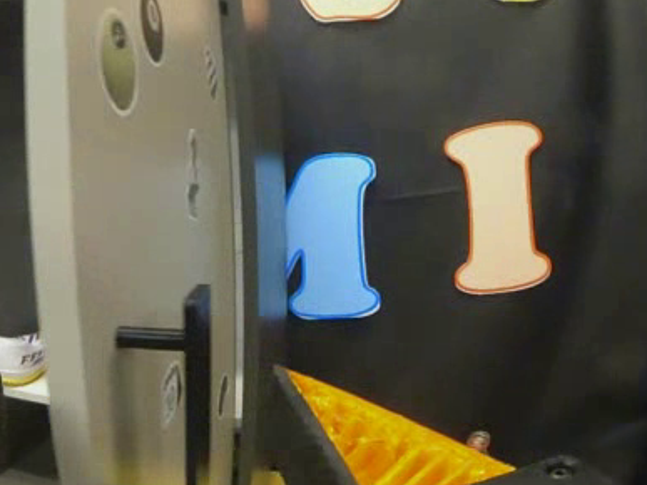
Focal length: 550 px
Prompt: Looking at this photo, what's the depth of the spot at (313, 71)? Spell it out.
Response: Eighty-four centimetres

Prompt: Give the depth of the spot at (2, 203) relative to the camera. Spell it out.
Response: Sixty-three centimetres

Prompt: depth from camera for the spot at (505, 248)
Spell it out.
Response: Eighty-four centimetres

